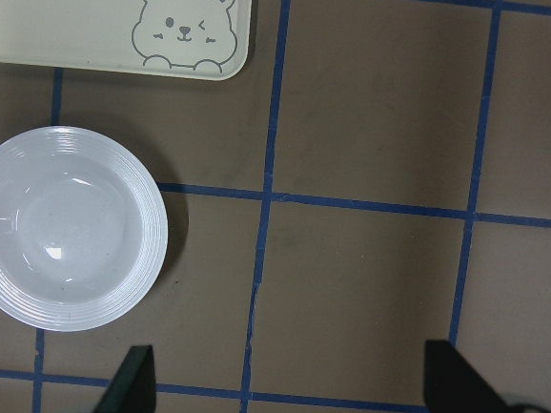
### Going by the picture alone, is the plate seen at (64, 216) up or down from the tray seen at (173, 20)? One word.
Down.

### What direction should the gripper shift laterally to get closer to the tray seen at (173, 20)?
Left.

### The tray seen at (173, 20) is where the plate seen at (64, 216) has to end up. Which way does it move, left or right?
Right.

